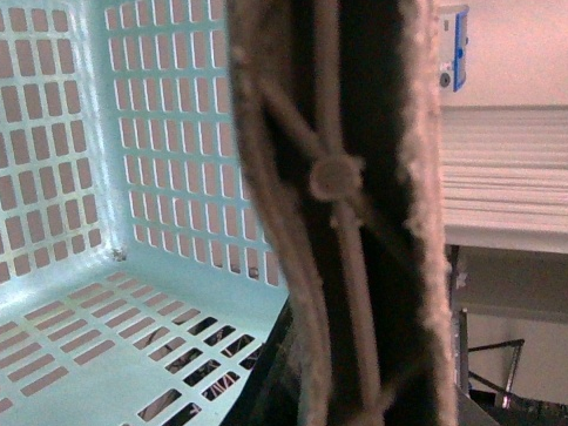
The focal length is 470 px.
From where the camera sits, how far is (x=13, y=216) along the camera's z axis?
0.984 feet

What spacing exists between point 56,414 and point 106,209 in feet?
0.495

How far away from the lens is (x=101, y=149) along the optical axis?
33.5 centimetres

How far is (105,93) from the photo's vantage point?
1.045 feet

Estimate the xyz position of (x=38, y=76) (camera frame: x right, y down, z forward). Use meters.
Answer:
(-0.156, -0.086, 0.291)

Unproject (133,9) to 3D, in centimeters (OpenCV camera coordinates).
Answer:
(-9.4, -12.6, 28.4)

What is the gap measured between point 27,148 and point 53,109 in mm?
30

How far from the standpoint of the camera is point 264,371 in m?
0.080

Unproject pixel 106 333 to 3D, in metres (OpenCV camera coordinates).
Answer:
(-0.110, 0.075, 0.293)

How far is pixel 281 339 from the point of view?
0.084 metres

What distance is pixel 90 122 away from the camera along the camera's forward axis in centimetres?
32.5

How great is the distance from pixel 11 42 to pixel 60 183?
94mm

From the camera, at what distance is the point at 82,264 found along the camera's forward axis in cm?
34.2

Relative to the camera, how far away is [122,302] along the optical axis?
1.050ft

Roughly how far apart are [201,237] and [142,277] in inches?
2.51

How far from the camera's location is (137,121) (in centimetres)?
31.3

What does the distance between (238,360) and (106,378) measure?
73 millimetres

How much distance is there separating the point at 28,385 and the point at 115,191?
0.141m
